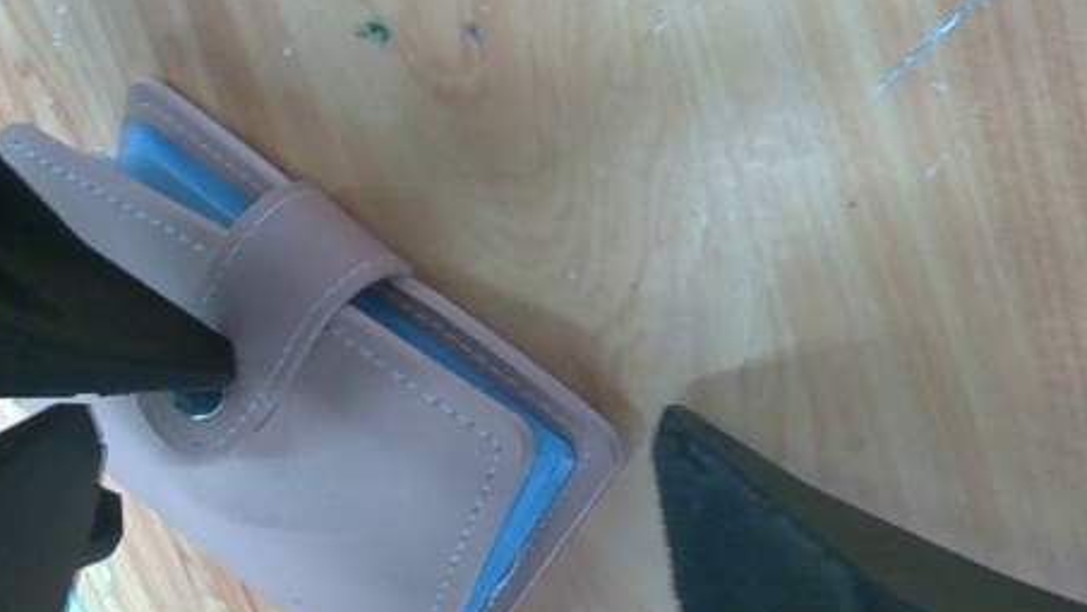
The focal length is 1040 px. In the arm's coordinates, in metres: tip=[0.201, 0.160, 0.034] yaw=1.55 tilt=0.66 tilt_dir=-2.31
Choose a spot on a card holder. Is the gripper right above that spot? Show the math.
Card holder: at (385, 476)
Going straight down, the gripper lands at: (386, 410)
Gap right in the image: about 0.000 m
Gap up in the image: about -0.012 m
Image right, in the arm's axes = (cos(yaw), sin(yaw)) = (cos(1.55), sin(1.55)) = (0.021, 1.000)
Image up, in the arm's axes = (-sin(yaw), cos(yaw)) = (-1.000, 0.021)
Move = gap right * image right + gap up * image up = 0.000 * (0.021, 1.000) + (-0.012) * (-1.000, 0.021) = (0.012, 0.000) m
New position = tip + move = (0.201, 0.160) + (0.012, 0.000) = (0.213, 0.160) m
Length of the move = sqrt(0.012^2 + 0.000^2) = 0.012 m
Lined up (within 0.02 m)? 0.012 < 0.02, so yes
